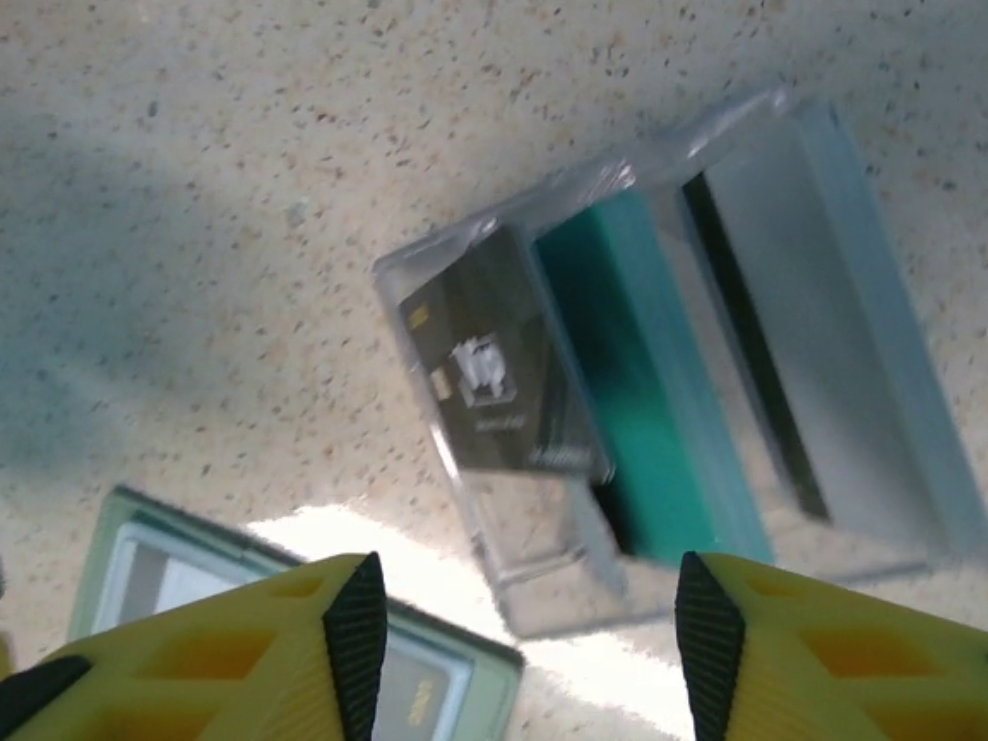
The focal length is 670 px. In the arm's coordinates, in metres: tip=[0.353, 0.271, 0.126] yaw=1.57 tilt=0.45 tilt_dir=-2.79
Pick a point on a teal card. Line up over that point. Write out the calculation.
Teal card: at (632, 384)
Spot straight below the gripper: (571, 486)
Gap right in the image ~ 0.013 m
Gap up in the image ~ 0.021 m
Image right, in the arm's axes = (cos(yaw), sin(yaw)) = (cos(1.57), sin(1.57)) = (0.001, 1.000)
Image up, in the arm's axes = (-sin(yaw), cos(yaw)) = (-1.000, 0.001)
Move = gap right * image right + gap up * image up = 0.013 * (0.001, 1.000) + 0.021 * (-1.000, 0.001) = (-0.021, 0.013) m
Target = tip + move = (0.353, 0.271) + (-0.021, 0.013) = (0.332, 0.284) m
Distance to move = sqrt((-0.021)**2 + 0.013**2) = 0.025 m
Lined up before the move (within 0.02 m)? 0.025 >= 0.02, so no
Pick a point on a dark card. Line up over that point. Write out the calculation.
Dark card: at (494, 373)
Spot straight below the gripper: (571, 486)
Gap right in the image ~ -0.019 m
Gap up in the image ~ 0.023 m
Image right, in the arm's axes = (cos(yaw), sin(yaw)) = (cos(1.57), sin(1.57)) = (0.001, 1.000)
Image up, in the arm's axes = (-sin(yaw), cos(yaw)) = (-1.000, 0.001)
Move = gap right * image right + gap up * image up = -0.019 * (0.001, 1.000) + 0.023 * (-1.000, 0.001) = (-0.023, -0.019) m
Target = tip + move = (0.353, 0.271) + (-0.023, -0.019) = (0.330, 0.252) m
Distance to move = sqrt((-0.023)**2 + (-0.019)**2) = 0.030 m
Lined up before the move (within 0.02 m)? 0.030 >= 0.02, so no
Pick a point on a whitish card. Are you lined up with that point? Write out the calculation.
Whitish card: at (810, 348)
Spot straight below the gripper: (571, 486)
Gap right in the image ~ 0.049 m
Gap up in the image ~ 0.029 m
Image right, in the arm's axes = (cos(yaw), sin(yaw)) = (cos(1.57), sin(1.57)) = (0.001, 1.000)
Image up, in the arm's axes = (-sin(yaw), cos(yaw)) = (-1.000, 0.001)
Move = gap right * image right + gap up * image up = 0.049 * (0.001, 1.000) + 0.029 * (-1.000, 0.001) = (-0.029, 0.049) m
Target = tip + move = (0.353, 0.271) + (-0.029, 0.049) = (0.324, 0.320) m
Distance to move = sqrt((-0.029)**2 + 0.049**2) = 0.057 m
Lined up (within 0.02 m)? 0.057 >= 0.02, so no
